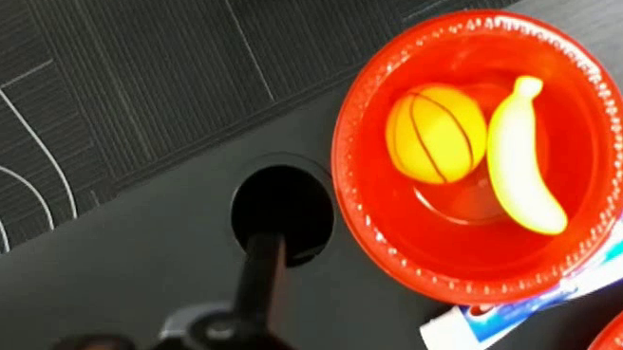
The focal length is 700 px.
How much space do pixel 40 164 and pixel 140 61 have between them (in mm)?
271

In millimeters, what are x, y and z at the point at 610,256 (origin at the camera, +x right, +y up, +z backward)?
(185, -51, -426)

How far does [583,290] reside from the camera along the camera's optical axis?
42.7 cm

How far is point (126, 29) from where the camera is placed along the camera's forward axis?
1245 mm

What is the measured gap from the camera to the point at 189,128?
1.245 meters

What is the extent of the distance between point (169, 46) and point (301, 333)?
0.862 metres

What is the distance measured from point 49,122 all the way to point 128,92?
0.162 metres

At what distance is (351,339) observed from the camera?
473 millimetres

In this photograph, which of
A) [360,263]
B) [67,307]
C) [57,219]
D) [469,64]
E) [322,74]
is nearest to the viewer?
[469,64]

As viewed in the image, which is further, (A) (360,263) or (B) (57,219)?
(B) (57,219)

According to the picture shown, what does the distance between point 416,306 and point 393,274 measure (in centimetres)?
4.8

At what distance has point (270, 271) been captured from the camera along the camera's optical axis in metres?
0.136

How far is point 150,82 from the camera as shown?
124.8 cm

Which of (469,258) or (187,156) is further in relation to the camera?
(187,156)

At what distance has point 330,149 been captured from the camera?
16.67 inches

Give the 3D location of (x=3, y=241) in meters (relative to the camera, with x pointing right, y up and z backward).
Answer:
(-0.576, -0.125, -1.327)

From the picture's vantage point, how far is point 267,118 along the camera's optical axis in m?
1.217

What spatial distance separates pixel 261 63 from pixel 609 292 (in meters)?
0.863

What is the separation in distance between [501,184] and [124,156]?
97.4 cm

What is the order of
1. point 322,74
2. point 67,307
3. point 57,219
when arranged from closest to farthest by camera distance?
point 67,307 → point 322,74 → point 57,219

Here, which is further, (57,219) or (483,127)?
(57,219)

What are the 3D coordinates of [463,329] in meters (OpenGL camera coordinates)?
(0.097, -0.099, -0.439)

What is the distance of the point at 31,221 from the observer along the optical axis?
1.314 metres
